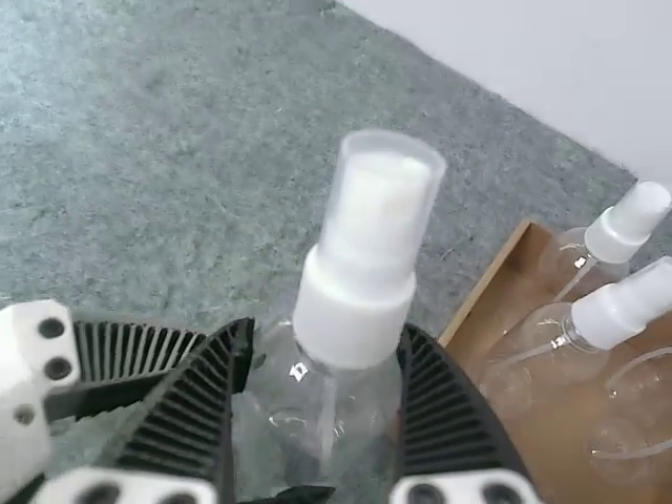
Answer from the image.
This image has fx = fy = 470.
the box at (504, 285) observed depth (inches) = 13.4
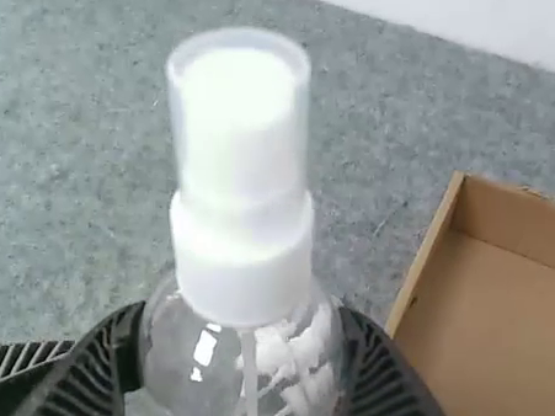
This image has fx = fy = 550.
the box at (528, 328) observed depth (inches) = 11.7
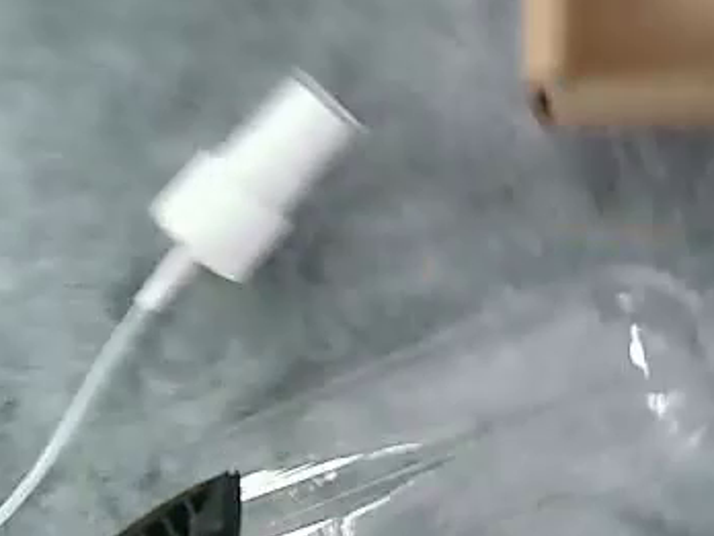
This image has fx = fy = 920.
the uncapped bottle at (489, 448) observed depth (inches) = 7.8
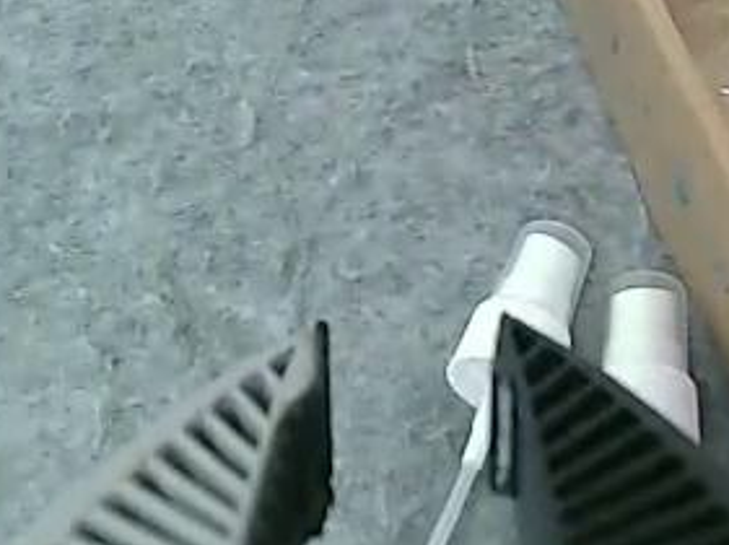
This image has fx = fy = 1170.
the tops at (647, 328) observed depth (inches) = 8.9
